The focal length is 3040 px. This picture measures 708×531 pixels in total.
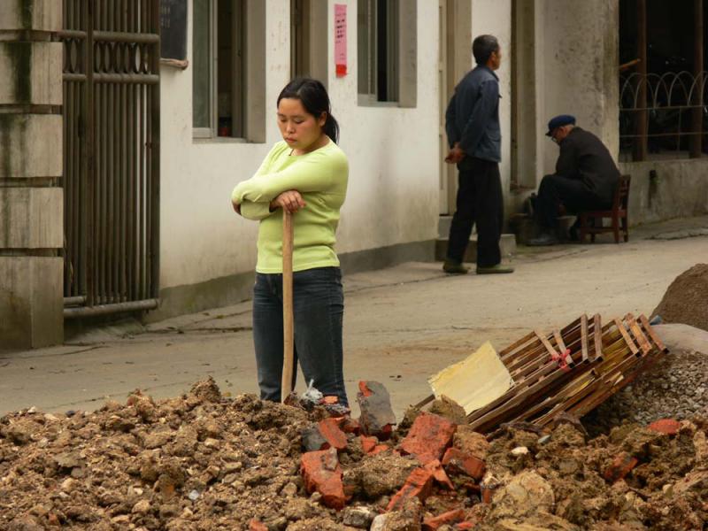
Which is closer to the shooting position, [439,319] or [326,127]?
[326,127]

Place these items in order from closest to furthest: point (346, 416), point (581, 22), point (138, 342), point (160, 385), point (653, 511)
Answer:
point (653, 511), point (346, 416), point (160, 385), point (138, 342), point (581, 22)

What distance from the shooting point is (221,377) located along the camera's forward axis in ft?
55.9

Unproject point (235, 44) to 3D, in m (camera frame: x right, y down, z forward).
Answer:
(-0.93, -1.73, 23.85)

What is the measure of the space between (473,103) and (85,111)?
7467 mm

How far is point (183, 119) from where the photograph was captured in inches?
856

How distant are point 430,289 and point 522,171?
9.31 metres

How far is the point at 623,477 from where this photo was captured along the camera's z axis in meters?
10.4

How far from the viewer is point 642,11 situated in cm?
3717

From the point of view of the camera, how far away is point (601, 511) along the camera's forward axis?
31.0ft

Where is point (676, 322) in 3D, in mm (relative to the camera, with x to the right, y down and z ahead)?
(1617, 286, 15256)

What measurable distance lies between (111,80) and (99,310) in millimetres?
1515

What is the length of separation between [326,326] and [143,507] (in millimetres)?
2451

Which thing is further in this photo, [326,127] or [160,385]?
[160,385]

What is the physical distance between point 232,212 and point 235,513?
13412mm

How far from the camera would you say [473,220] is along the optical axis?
27154 mm

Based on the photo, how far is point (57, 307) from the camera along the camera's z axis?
19.3m

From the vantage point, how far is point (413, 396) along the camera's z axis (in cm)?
1561

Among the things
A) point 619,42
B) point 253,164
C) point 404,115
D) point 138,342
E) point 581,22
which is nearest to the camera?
point 138,342

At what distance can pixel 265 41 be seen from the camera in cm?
2381

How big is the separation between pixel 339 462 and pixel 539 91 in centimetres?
2434

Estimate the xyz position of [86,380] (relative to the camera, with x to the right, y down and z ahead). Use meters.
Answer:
(-1.49, 0.64, 16.93)

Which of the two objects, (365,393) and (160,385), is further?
(160,385)
